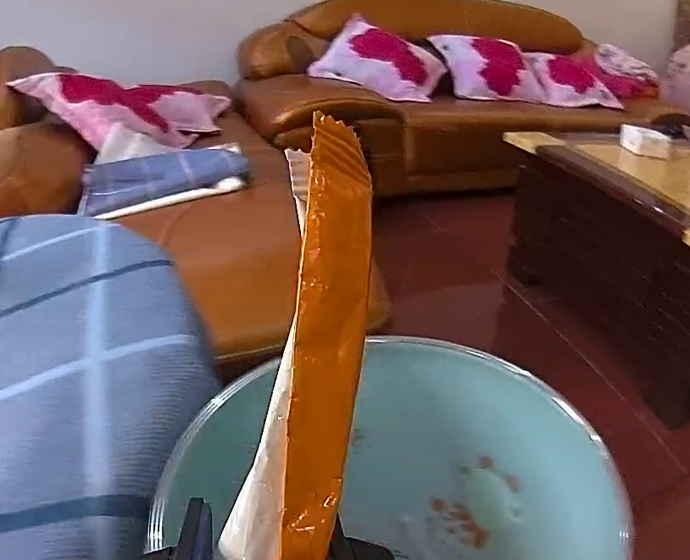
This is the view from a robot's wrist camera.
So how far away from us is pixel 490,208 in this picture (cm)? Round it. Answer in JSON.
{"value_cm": 206}
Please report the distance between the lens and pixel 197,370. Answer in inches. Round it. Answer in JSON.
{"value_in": 11}
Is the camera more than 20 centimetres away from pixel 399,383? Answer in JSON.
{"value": true}
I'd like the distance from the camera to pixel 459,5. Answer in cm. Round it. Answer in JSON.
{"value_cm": 243}
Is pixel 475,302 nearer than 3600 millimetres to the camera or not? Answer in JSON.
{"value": true}
